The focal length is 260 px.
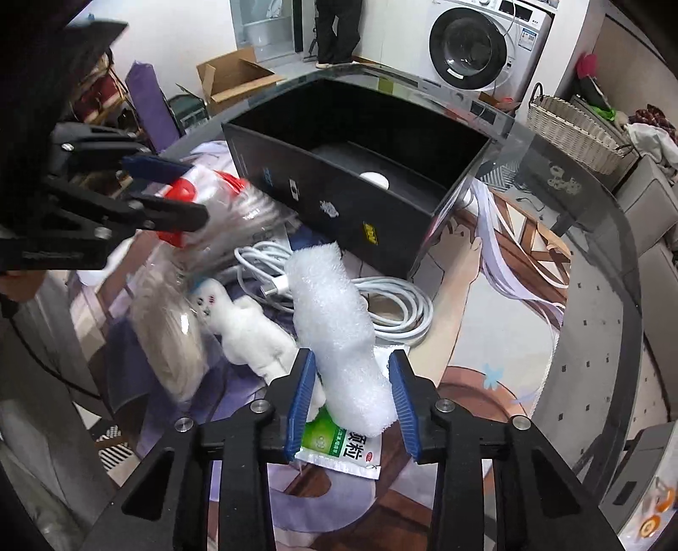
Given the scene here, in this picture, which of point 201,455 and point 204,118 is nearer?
point 201,455

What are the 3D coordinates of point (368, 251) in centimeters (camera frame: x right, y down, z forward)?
(1.1, -2.8, 16.9)

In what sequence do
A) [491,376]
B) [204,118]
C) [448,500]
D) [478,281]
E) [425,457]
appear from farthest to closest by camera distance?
1. [204,118]
2. [478,281]
3. [491,376]
4. [425,457]
5. [448,500]

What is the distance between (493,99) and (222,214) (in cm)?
131.8

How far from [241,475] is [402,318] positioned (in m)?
0.138

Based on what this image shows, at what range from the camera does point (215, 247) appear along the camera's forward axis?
0.149 metres

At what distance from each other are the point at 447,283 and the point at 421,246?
5.9cm

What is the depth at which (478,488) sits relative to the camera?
0.042 metres

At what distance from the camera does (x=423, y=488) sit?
122 mm

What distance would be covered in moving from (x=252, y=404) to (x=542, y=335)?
204 mm

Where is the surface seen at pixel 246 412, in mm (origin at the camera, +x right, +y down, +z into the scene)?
(-33, 37, 71)

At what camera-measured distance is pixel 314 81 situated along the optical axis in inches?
7.30

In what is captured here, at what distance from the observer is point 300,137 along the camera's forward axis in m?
0.225

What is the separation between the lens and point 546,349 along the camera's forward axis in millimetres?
159

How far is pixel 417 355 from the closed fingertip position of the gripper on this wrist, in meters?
0.050

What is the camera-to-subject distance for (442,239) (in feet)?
0.643

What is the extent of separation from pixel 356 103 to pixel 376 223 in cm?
15.0

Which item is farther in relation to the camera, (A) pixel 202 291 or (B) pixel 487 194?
(B) pixel 487 194

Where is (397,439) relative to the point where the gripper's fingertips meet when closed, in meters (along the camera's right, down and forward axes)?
(0.026, 0.050, 0.007)

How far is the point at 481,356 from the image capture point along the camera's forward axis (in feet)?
0.518

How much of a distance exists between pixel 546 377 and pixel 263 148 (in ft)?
0.864

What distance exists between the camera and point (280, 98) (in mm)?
174

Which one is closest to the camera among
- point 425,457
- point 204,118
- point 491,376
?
point 425,457

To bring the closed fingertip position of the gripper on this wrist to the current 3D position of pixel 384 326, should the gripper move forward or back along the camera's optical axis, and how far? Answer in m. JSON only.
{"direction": "forward", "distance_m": 0.035}

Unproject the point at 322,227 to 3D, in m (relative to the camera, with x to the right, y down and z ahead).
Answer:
(-0.021, -0.048, 0.182)

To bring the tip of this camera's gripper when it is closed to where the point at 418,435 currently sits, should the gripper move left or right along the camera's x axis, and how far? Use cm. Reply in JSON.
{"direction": "right", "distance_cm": 1.9}

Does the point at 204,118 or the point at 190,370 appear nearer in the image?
the point at 190,370
